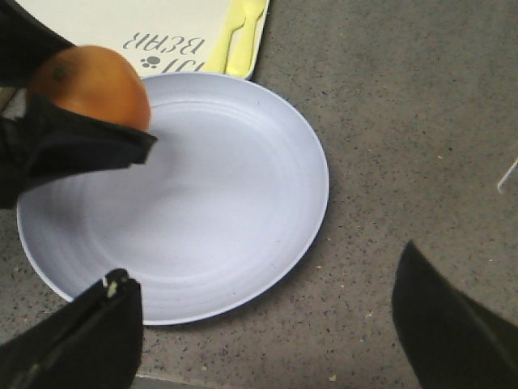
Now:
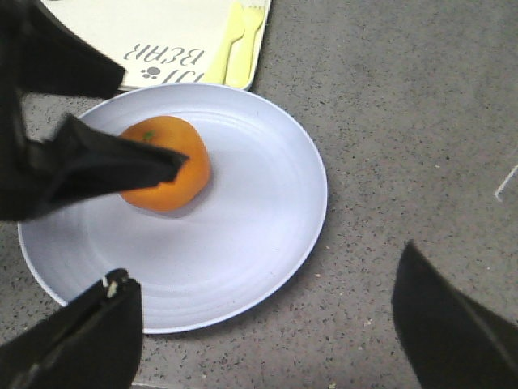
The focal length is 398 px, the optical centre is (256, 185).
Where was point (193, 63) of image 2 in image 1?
[193, 52]
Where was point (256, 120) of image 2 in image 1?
[256, 110]
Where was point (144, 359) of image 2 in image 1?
[144, 351]
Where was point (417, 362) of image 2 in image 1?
on the gripper
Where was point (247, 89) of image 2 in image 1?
[248, 79]
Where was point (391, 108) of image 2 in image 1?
[393, 98]
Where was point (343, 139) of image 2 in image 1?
[345, 130]
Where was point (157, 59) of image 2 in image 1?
[157, 48]
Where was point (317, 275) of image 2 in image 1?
[318, 267]
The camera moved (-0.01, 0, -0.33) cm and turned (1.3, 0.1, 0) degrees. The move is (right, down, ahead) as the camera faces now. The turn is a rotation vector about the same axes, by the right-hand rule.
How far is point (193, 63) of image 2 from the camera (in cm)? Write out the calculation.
Same point in image 1: (193, 52)
Lens distortion: small
With the camera's turn undone = (193, 52) rotated by (-1.3, -0.1, 0) degrees = (193, 62)
Parallax in y = 62 - 63 = -1 px, too small to triangulate
Estimated depth: about 42.9 cm
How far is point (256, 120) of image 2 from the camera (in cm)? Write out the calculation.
Same point in image 1: (256, 110)
Lens distortion: small
With the camera's turn undone = (256, 110) rotated by (-1.3, -0.1, 0) degrees = (255, 119)
Parallax in x = 255 - 256 = -1 px, too small to triangulate
Estimated depth: about 36.2 cm
